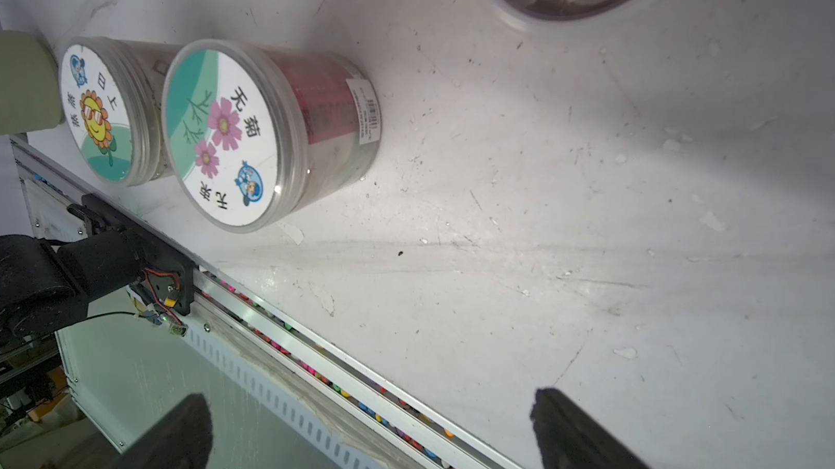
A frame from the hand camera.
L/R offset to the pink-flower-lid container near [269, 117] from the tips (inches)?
left: 1.6
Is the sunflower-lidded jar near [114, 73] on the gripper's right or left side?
left
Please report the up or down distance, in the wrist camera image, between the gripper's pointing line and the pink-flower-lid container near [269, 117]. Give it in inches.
up: 2.2
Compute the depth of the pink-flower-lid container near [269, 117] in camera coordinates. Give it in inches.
5.6
